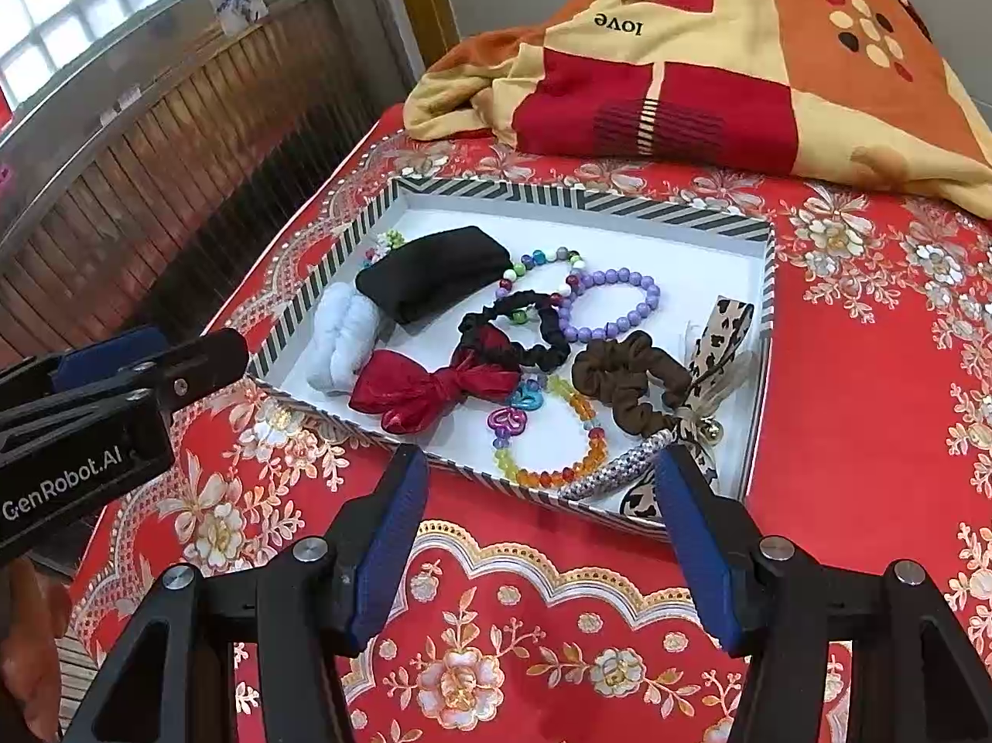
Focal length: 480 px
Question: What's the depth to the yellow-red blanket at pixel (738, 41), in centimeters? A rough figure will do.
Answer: Approx. 39 centimeters

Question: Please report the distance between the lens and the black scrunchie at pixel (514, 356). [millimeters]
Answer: Approx. 291 millimeters

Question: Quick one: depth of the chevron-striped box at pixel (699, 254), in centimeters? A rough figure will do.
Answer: Approx. 34 centimeters

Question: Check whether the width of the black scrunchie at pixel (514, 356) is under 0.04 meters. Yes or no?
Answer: No

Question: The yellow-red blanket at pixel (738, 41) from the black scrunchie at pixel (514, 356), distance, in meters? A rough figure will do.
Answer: Approx. 0.40 meters

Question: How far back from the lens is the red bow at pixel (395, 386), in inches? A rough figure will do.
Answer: Approx. 11 inches

